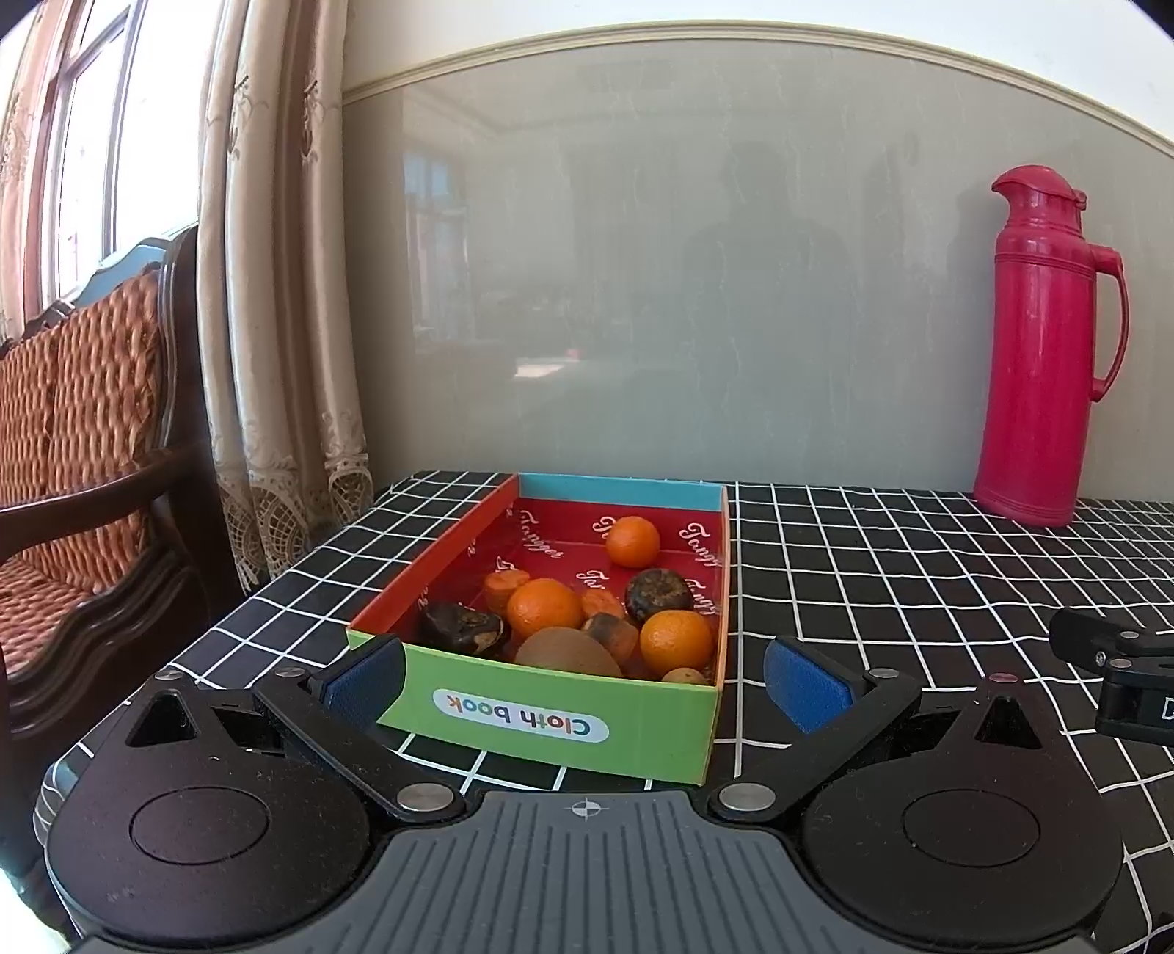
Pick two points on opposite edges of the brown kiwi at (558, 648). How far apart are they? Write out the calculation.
Actual size ≈ 4.0 cm
Edge pixels: (522, 644), (610, 655)
Size in pixels = √((610 − 522)² + (655 − 644)²) = 89 px
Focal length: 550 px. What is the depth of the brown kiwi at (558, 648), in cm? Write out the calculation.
Distance from the camera = focal length × actual size / size in pixels = 550 × 4.0 / 89 = 24.7 cm
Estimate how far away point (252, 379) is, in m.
0.522
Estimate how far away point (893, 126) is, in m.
0.420
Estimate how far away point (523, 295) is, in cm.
58.8
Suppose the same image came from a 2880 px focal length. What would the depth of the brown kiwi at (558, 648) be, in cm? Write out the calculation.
Distance from the camera = focal length × actual size / size in pixels = 2880 × 4.0 / 89 = 129.4 cm
